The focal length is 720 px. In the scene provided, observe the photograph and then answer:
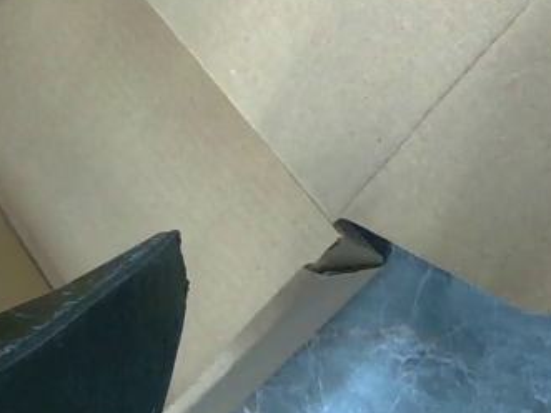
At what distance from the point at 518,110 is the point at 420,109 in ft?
0.069

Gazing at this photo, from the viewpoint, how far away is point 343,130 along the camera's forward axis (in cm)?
16.1

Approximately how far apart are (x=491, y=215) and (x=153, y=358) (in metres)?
0.073

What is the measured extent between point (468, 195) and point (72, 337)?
0.279 ft

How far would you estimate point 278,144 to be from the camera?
6.73 inches

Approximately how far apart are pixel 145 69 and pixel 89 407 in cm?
14.6

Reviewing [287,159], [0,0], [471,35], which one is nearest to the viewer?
[471,35]

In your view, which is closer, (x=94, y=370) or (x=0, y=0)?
(x=94, y=370)

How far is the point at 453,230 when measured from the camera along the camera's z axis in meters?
0.154

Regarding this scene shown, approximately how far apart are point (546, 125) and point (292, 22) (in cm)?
6.2

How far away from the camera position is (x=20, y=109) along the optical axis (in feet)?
0.838

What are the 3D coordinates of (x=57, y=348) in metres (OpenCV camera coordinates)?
(-0.027, 0.018, 0.099)

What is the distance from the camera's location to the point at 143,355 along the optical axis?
5.13 inches

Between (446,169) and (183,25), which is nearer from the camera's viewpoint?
(446,169)

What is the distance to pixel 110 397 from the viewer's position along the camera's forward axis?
116 mm

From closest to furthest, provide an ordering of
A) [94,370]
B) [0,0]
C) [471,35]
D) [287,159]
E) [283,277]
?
[94,370]
[471,35]
[287,159]
[283,277]
[0,0]

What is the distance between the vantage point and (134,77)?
9.34 inches

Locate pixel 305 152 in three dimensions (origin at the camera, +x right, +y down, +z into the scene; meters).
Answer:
(0.007, -0.013, 0.167)

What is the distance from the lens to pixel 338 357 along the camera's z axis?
0.684ft

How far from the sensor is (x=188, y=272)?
229 mm

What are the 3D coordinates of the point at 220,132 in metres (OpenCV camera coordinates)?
(-0.016, -0.023, 0.224)

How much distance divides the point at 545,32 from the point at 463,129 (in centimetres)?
2.6
